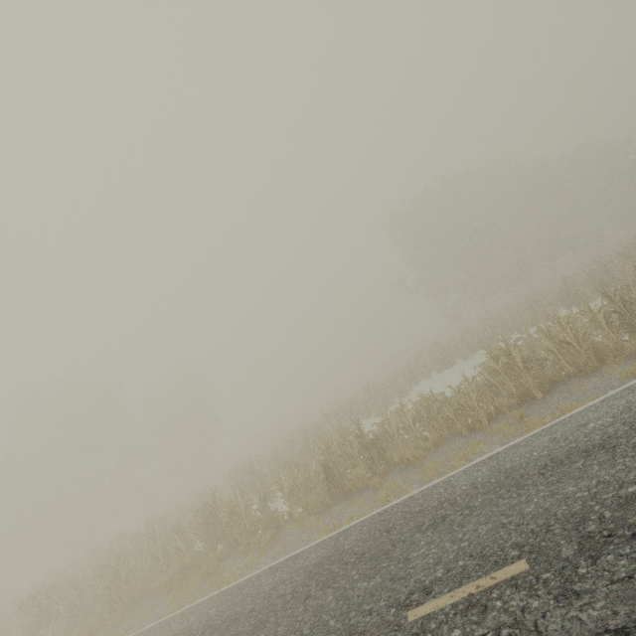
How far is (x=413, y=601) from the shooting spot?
457 cm

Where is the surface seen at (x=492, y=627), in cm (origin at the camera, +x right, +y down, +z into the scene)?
(199, 354, 364)

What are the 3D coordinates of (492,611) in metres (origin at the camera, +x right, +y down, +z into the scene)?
(2.09, 3.52, 3.81)

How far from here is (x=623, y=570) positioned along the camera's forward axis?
11.3 ft

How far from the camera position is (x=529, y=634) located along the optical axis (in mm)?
3367

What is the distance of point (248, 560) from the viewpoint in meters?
9.77

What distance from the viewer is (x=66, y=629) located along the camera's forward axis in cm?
1266

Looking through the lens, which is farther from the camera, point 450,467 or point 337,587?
point 450,467

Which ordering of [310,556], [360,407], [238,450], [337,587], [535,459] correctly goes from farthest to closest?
[238,450] → [360,407] → [310,556] → [535,459] → [337,587]

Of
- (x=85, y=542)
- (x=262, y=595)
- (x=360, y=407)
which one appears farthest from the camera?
(x=85, y=542)

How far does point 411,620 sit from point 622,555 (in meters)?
2.68

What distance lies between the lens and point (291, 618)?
5688 millimetres

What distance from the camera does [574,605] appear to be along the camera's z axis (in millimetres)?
3389

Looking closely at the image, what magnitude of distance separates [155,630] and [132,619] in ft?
10.6

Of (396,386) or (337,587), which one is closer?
(337,587)

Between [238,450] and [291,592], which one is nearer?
[291,592]

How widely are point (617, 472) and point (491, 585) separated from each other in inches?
103

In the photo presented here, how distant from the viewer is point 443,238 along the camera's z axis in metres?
34.8

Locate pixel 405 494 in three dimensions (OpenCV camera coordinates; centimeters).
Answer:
(229, 460, 829)
